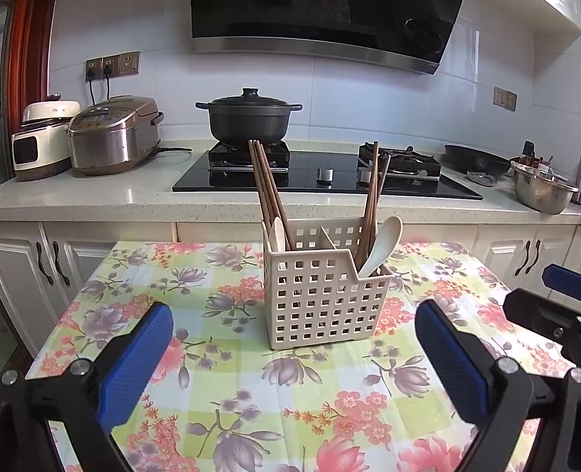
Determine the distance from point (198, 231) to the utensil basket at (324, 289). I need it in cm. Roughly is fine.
36

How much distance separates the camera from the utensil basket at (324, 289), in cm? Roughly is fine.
33

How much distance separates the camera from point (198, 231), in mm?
594

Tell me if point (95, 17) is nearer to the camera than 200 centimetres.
yes

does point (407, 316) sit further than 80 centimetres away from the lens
no

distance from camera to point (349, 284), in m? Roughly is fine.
0.33

